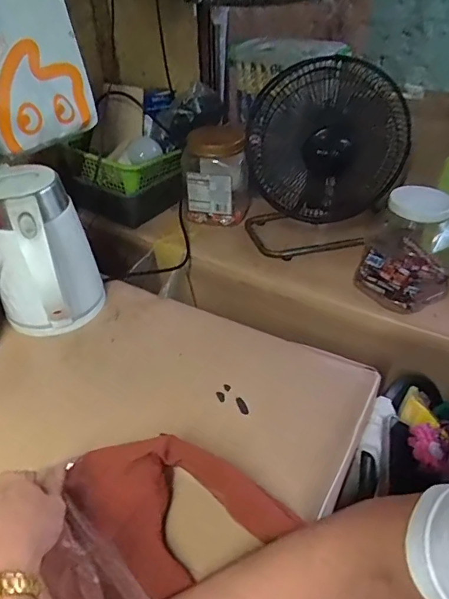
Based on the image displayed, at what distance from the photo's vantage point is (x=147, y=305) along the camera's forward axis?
741mm

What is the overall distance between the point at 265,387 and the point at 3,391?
13.70 inches

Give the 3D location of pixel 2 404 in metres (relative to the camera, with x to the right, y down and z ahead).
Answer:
(-0.287, 0.136, 0.592)

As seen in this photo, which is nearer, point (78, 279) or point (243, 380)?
point (243, 380)

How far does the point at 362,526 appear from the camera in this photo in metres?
0.352

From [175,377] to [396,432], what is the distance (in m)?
0.302

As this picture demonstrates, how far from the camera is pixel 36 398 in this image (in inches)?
23.47

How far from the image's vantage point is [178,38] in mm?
1228

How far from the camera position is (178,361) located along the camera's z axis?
62.7 centimetres

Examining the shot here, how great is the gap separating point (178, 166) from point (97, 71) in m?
0.349

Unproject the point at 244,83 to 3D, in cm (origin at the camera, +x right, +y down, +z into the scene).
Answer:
(4.5, -47.3, 100.4)

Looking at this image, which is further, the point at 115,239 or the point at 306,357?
the point at 115,239

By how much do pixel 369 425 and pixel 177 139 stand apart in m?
0.683

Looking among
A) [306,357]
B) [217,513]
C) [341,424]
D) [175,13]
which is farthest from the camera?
[175,13]

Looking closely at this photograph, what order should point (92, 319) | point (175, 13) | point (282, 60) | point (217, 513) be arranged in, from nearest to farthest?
point (217, 513) → point (92, 319) → point (282, 60) → point (175, 13)

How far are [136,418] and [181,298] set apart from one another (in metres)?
0.443

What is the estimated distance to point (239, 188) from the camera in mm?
967

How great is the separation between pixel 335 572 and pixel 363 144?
26.62 inches

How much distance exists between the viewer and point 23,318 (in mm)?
675

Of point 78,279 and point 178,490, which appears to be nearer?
point 178,490

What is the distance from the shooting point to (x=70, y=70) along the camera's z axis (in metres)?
0.772

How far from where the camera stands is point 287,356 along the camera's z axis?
647mm

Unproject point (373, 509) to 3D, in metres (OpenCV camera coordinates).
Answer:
(0.119, 0.167, 0.364)
